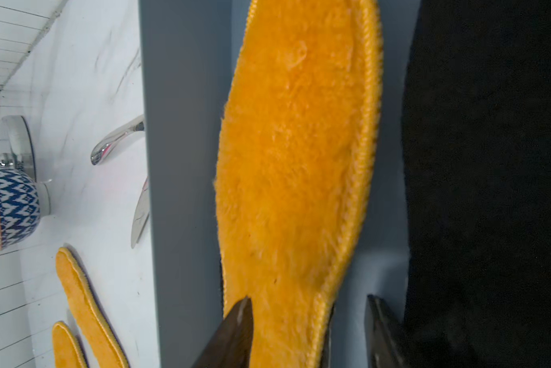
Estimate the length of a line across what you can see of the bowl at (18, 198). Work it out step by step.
Physical span ~ 9.6 cm
Opposite edges: (12, 168), (23, 238)
Span in pixels = sqrt((23 - 12)**2 + (238 - 168)**2) = 71 px
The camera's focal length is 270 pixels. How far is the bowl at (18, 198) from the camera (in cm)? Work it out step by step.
Depth = focal length * physical span / span in pixels = 270 * 9.6 / 71 = 36.5 cm
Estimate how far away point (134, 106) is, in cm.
21.5
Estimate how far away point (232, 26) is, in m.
0.14
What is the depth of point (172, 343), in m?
0.14
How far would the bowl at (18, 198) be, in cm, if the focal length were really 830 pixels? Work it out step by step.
Depth = focal length * physical span / span in pixels = 830 * 9.6 / 71 = 112.2 cm
